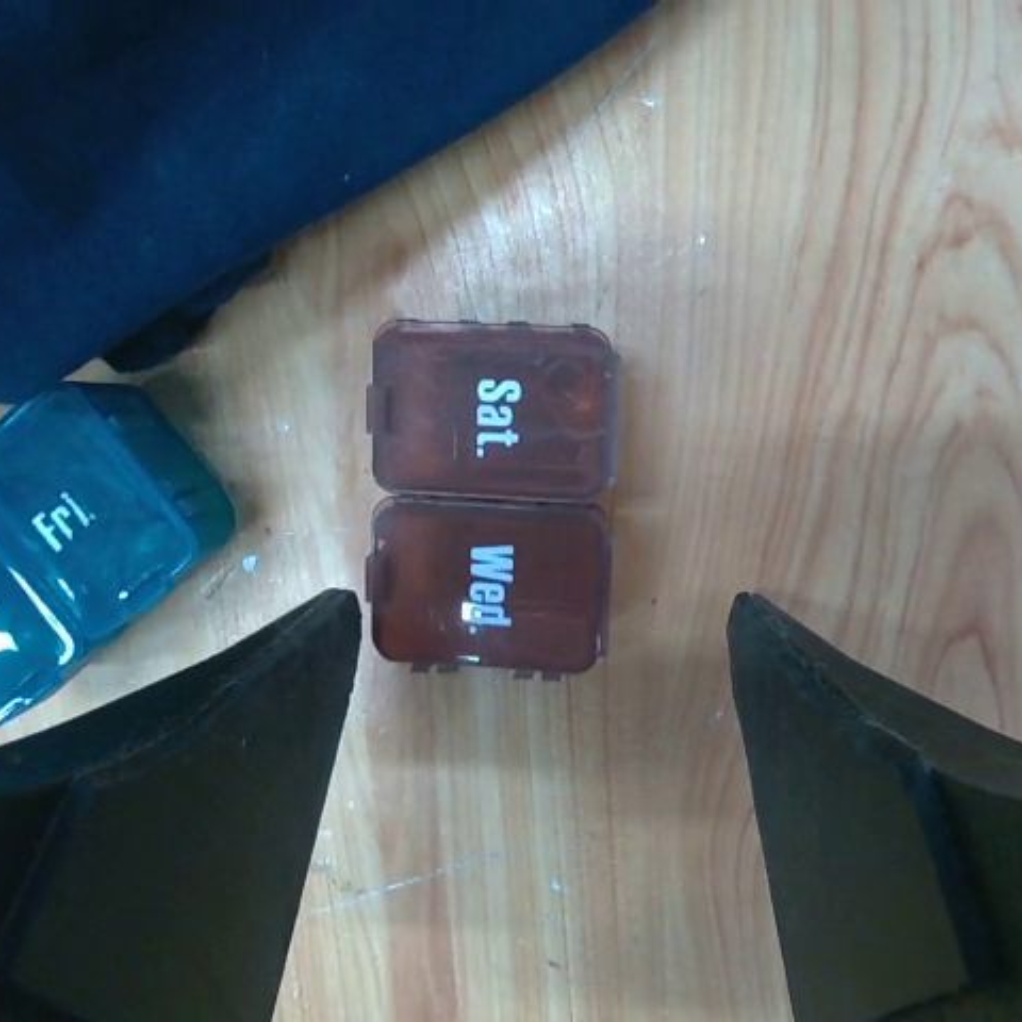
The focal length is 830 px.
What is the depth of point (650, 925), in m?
0.17
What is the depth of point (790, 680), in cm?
10.9
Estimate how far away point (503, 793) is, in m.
0.17
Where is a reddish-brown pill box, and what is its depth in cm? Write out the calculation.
Pixel: (501, 414)
Opposite edges: (368, 407), (615, 415)
Span in pixels = √((615 - 368)² + (415 - 407)²) = 247 px
True span ≈ 3.9 cm
Depth = focal length · true span / span in pixels = 830 · 3.9 / 247 = 13.1 cm
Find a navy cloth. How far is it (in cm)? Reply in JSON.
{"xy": [111, 158], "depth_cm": 11.4}
